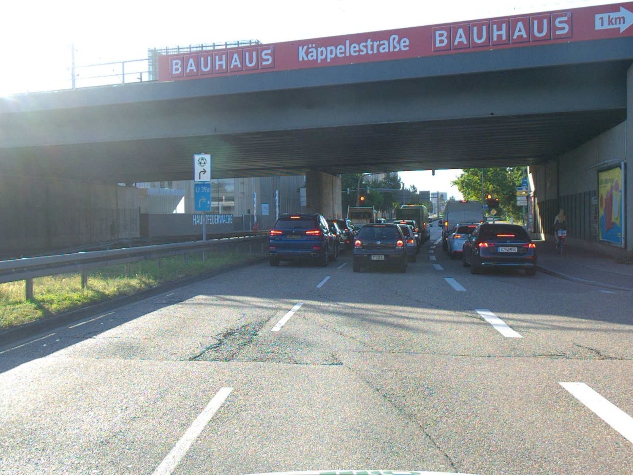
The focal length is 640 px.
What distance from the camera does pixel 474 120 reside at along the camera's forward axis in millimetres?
24209

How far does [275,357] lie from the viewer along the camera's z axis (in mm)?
7293

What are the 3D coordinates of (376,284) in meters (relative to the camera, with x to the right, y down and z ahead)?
(1.43, 1.07, 15.22)

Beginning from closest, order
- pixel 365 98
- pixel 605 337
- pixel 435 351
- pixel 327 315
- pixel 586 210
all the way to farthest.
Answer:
pixel 435 351 → pixel 605 337 → pixel 327 315 → pixel 365 98 → pixel 586 210

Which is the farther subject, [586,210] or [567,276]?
[586,210]

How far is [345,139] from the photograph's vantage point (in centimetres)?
2940

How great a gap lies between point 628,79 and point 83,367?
19.7m

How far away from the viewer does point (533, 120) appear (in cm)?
2433

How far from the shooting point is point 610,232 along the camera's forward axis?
22.9 metres

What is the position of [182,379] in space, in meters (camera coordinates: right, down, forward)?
(-1.31, 1.32, 6.33)

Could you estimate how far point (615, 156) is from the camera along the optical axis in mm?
22466

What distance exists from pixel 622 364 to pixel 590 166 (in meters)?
18.4

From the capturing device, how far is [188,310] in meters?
10.8

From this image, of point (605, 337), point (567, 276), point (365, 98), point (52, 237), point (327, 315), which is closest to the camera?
point (605, 337)

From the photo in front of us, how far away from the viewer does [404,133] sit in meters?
28.2

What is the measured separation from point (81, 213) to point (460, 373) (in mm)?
48623

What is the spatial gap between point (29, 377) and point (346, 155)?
107 ft

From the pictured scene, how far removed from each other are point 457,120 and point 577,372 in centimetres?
1895

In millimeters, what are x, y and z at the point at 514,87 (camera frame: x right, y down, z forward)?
(7193, -5169, 22899)

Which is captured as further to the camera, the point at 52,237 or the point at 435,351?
the point at 52,237

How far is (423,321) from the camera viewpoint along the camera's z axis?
9776 millimetres

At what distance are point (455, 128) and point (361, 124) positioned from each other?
440 cm

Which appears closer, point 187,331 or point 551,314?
point 187,331
